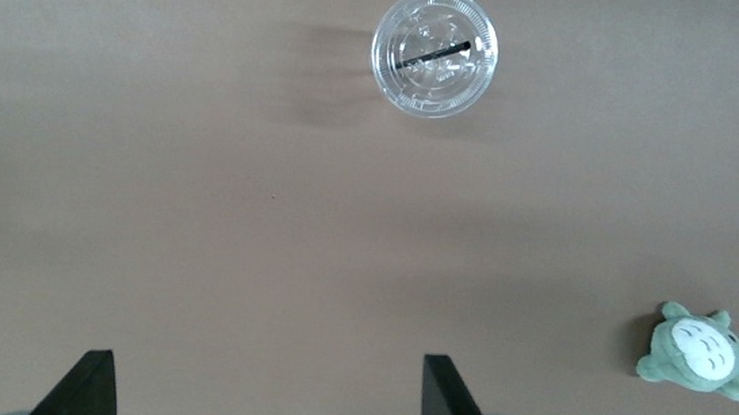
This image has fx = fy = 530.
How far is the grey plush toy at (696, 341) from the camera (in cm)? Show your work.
Actual size ≈ 7.8 cm
Endpoints: (686, 387), (702, 316)
Size in the image = √((702 − 686)² + (387 − 316)²) = 73 px
Distance from the camera = focal length × actual size / size in the image = 530 × 7.8 / 73 = 56.6 cm
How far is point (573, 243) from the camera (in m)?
0.576
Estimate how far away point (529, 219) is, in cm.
57.2
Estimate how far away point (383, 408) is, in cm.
60.8
